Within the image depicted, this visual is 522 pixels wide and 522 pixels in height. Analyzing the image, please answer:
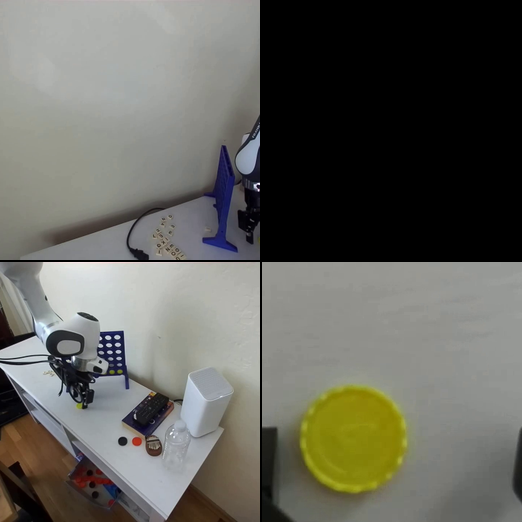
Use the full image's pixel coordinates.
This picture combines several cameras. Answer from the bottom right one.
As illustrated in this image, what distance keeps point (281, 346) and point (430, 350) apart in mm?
45

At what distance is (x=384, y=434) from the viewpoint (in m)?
0.17

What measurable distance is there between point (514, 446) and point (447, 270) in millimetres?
57

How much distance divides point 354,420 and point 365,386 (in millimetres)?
11

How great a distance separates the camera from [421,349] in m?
0.17

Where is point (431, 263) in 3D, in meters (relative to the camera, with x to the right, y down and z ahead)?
(0.011, -0.038, 0.170)

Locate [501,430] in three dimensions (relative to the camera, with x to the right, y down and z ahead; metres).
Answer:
(0.032, 0.012, 0.176)

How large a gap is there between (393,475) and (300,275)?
0.214 feet

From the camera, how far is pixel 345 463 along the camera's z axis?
164 mm

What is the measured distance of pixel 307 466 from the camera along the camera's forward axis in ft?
0.54

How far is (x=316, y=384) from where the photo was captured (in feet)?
0.54

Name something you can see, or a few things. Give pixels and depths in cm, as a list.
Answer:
- yellow chip (353, 439): 16.5 cm

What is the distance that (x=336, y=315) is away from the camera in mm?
165

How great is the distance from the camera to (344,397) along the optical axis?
0.16m

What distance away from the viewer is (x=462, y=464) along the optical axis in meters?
0.17
